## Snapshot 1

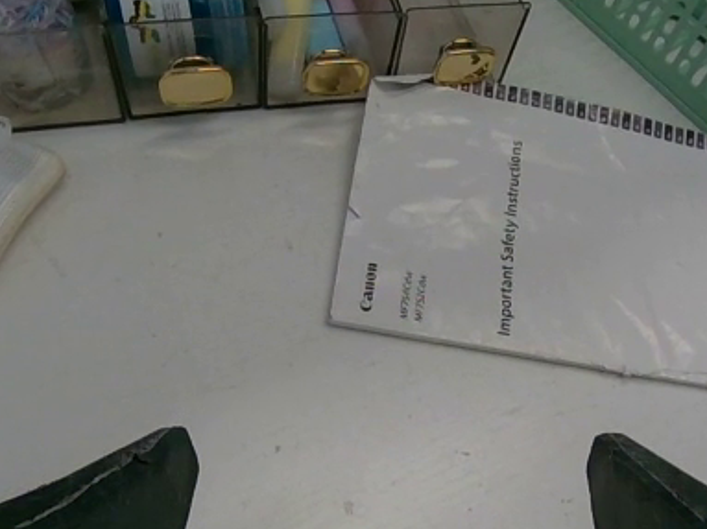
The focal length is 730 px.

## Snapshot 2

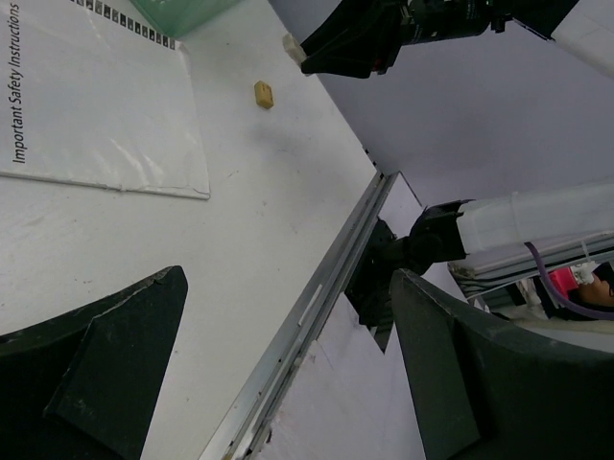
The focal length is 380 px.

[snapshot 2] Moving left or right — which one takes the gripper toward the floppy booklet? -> left
